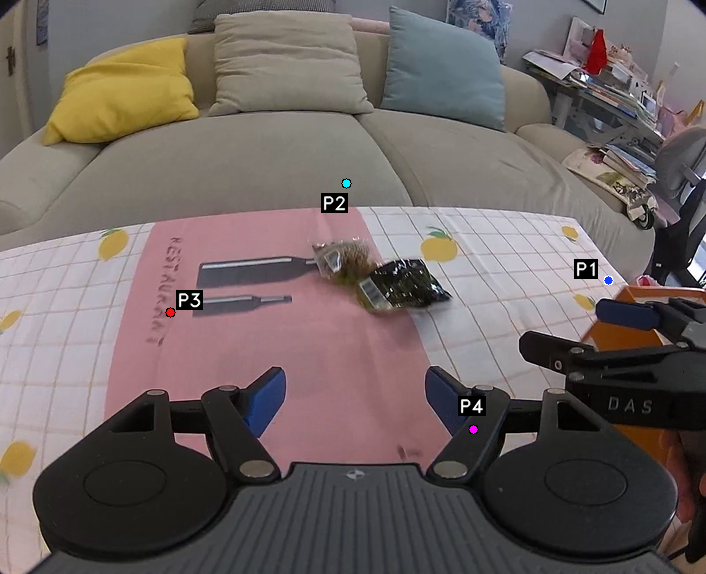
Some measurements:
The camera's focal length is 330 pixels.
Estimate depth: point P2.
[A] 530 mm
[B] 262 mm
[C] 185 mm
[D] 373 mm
[A] 530 mm
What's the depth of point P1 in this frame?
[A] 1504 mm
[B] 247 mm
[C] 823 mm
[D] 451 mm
[D] 451 mm
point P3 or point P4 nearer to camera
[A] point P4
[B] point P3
[A] point P4
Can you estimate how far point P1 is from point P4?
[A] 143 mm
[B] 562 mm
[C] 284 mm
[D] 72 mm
[B] 562 mm
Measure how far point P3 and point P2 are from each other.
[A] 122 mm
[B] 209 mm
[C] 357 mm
[C] 357 mm
